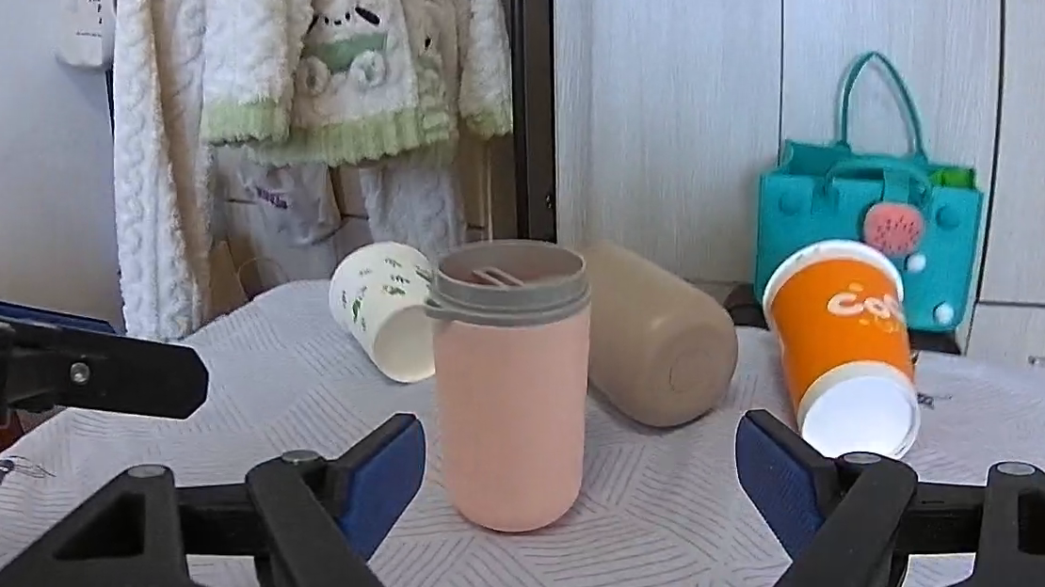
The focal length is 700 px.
Input: If the robot visits the orange cup near <832, 302> first and then the pink cup near <508, 307>, which way does it travel between them, left or right?
(A) right (B) left
Output: (B) left
Input: Which edge should a side-to-side scan start from, right or left, if the pink cup near <508, 307> is meant to come after the orange cup near <832, 302>?
(A) right (B) left
Output: (A) right
Input: If this scene were split into depth-ordered layers for compositing, would the layer for the pink cup near <508, 307> sit above the layer for the white cup near <377, 293>?
(A) no (B) yes
Output: (B) yes
Input: Using a camera frame where z increases straight out from the lens, is the z value of the pink cup near <508, 307> larger than that of the white cup near <377, 293>?
(A) yes (B) no
Output: (B) no
